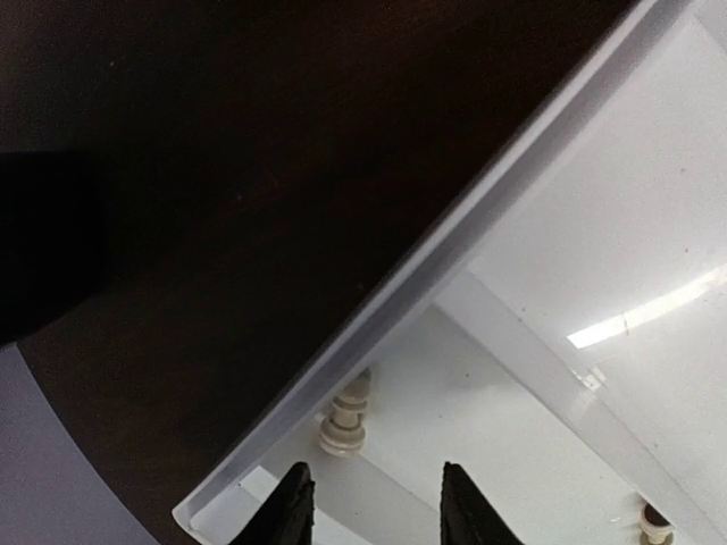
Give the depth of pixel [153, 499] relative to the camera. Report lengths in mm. about 228 millimetres
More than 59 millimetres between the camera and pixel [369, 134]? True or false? true
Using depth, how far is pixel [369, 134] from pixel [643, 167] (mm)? about 74 millimetres
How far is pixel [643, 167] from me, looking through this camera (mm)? about 78 millimetres
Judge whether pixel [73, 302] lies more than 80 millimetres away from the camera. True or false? true
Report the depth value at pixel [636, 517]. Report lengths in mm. about 111 millimetres
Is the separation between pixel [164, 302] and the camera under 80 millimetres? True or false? false
